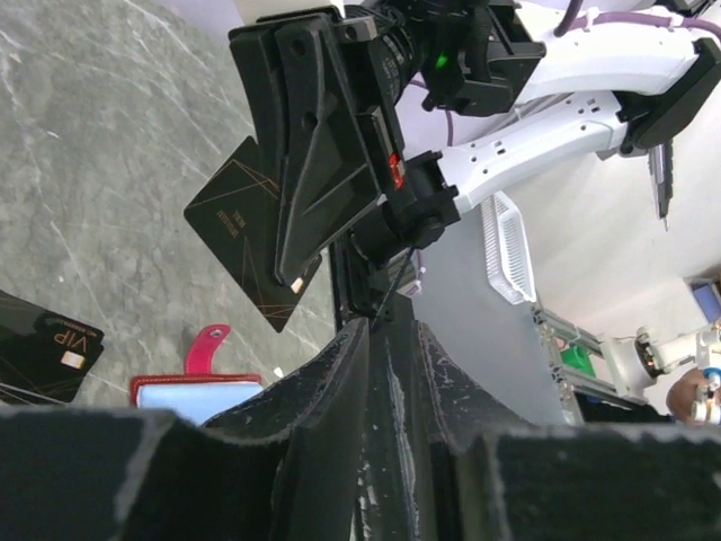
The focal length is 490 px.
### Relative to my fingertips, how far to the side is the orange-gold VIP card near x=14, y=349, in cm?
Looks like 23.3 centimeters left.

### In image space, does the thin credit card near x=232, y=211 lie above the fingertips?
Yes.

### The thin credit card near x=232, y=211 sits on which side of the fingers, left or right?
Left, I think.

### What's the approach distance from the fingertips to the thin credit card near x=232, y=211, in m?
Close to 0.089 meters.

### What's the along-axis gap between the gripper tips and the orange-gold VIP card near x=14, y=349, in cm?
6.4 centimeters more.

